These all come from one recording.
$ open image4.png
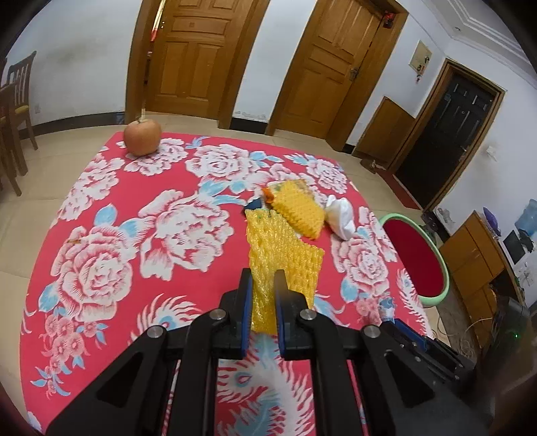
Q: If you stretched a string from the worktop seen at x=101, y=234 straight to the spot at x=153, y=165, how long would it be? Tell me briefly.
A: Straight line: 6.0 inches.
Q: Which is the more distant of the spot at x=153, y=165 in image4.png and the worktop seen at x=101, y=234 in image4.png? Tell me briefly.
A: Looks like the spot at x=153, y=165 in image4.png.
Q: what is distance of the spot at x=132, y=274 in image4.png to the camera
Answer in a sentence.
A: I'd estimate 6.7 inches.
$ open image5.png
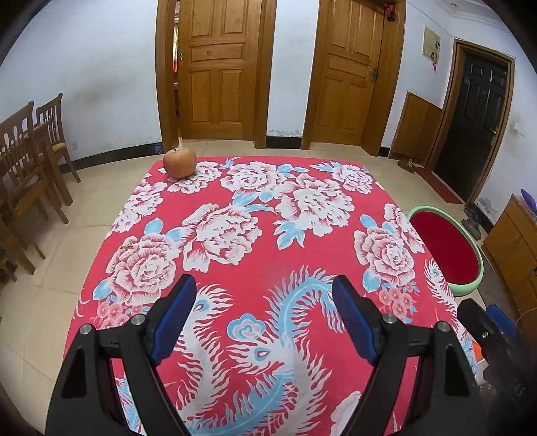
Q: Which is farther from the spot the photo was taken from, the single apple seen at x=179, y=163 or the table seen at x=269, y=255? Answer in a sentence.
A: That would be the single apple.
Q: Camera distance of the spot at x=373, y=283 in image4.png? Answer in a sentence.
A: It's about 10.2 inches away.
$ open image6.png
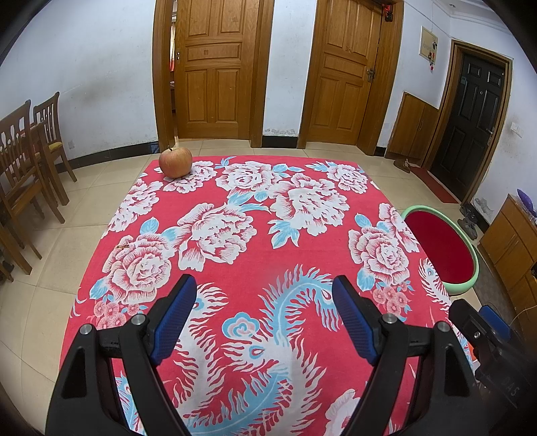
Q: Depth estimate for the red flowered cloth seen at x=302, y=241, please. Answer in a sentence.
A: The depth is 11.5 inches.
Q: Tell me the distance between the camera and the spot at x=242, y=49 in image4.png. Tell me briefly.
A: Looks like 47.3 inches.
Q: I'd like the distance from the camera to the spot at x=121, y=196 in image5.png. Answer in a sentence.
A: Its depth is about 48.6 inches.
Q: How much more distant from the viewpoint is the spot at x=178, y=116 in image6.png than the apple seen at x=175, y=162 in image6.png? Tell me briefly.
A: About 57.4 inches.
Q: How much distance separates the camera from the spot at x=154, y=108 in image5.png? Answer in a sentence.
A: The spot at x=154, y=108 in image5.png sits about 56.6 inches away.
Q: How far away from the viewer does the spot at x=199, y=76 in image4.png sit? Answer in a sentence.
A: It's 58.3 inches away.
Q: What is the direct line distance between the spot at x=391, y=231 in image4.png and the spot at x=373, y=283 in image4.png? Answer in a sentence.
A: It's about 11.2 inches.
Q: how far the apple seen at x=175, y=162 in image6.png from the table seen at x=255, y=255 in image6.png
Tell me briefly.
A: ~9.6 inches
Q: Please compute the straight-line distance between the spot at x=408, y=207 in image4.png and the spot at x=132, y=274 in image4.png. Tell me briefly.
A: Estimated: 97.5 inches.
